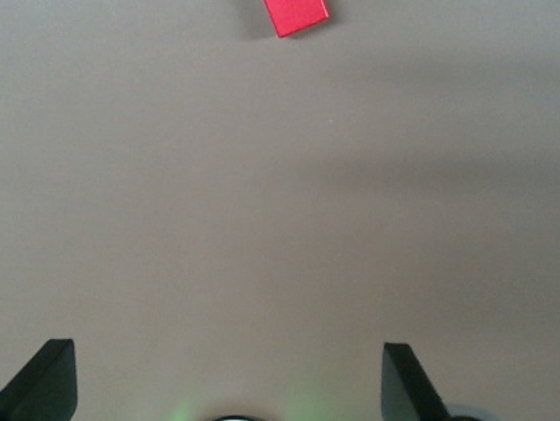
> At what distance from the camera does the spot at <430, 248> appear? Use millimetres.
604
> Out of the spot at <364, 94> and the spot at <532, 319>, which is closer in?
spot at <364, 94>
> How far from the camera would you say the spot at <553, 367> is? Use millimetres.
669
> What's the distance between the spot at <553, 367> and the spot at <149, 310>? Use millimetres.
506
